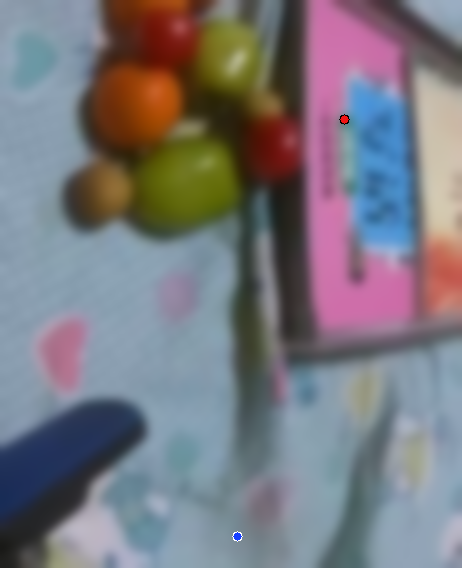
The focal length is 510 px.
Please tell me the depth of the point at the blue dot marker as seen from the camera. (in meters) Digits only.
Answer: 0.247
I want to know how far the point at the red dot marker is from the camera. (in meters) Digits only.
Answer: 0.298
